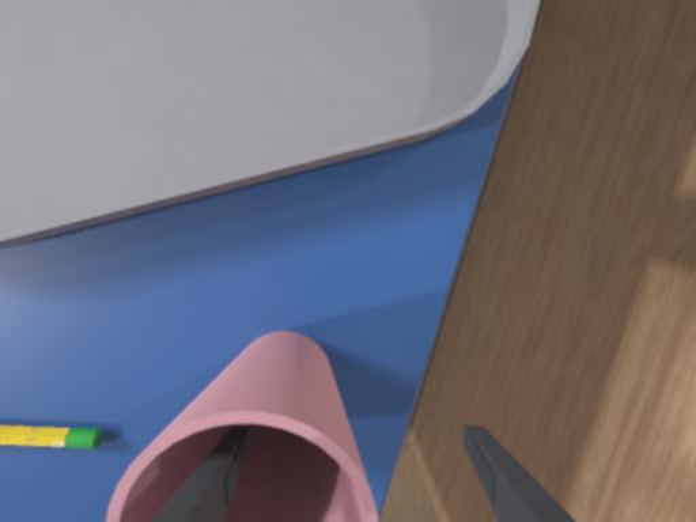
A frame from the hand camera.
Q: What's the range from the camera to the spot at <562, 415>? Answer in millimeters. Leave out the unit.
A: 605
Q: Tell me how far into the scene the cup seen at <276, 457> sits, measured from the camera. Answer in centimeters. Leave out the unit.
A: 18.3
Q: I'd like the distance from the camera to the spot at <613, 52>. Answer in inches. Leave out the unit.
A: 28.6
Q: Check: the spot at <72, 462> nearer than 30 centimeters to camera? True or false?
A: True
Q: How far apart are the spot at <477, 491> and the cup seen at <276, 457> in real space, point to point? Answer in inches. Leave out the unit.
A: 28.3
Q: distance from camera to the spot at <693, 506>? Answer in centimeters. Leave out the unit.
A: 39.5
